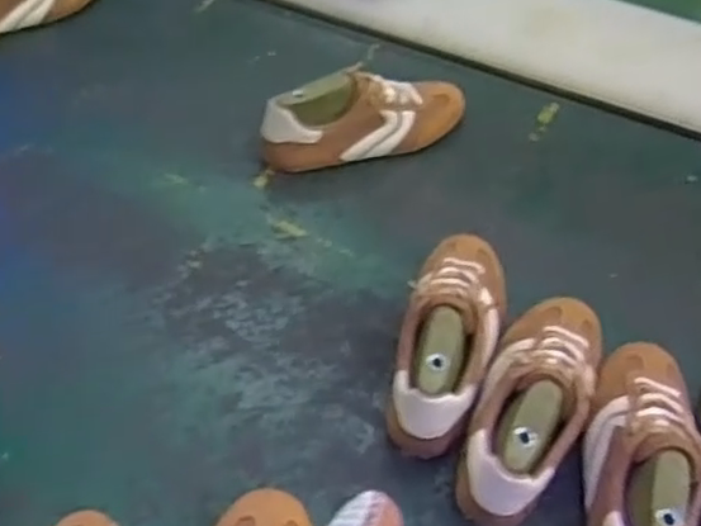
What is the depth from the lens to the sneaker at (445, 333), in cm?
79.3
